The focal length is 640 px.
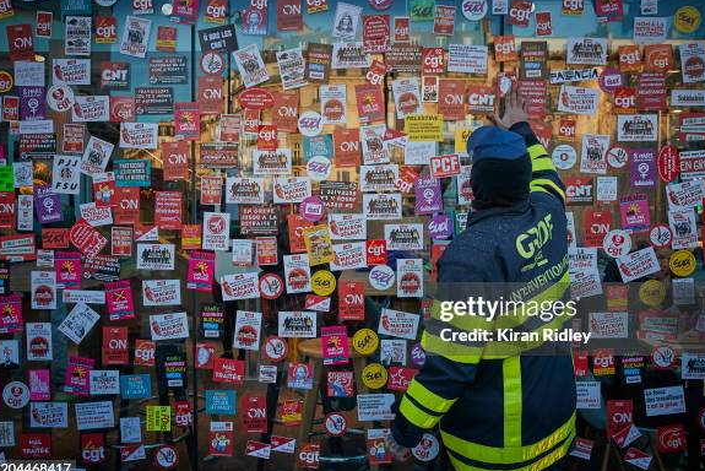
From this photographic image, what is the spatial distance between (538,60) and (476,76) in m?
0.38

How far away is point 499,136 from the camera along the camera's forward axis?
8.18 ft

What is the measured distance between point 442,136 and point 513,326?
1.68 meters

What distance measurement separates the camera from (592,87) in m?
3.79

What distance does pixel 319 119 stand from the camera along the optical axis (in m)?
3.86

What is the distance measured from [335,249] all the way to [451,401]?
1659mm

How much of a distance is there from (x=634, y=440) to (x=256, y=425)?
7.62 feet

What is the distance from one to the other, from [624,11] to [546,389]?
2.44m

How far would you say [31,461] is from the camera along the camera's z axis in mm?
4053

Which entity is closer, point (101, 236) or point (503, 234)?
point (503, 234)

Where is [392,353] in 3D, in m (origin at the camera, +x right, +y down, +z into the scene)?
(0.25, 0.73, 3.93)

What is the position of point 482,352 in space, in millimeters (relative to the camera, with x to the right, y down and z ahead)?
(486, 438, 2392)

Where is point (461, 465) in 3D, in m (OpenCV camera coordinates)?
(0.44, 0.93, 2.59)

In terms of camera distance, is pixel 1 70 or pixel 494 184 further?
pixel 1 70

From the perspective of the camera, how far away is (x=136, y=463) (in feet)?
13.3

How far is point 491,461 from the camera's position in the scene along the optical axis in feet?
8.18

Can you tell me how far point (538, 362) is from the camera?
252 cm

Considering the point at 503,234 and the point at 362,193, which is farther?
the point at 362,193

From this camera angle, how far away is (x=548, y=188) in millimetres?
2918

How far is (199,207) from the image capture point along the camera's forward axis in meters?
3.91

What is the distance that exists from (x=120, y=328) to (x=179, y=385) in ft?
1.68
